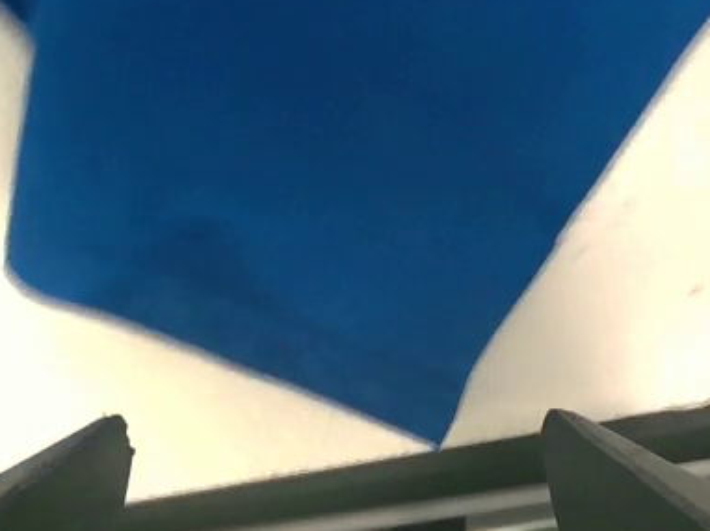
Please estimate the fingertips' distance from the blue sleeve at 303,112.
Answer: The blue sleeve at 303,112 is 79 millimetres away.
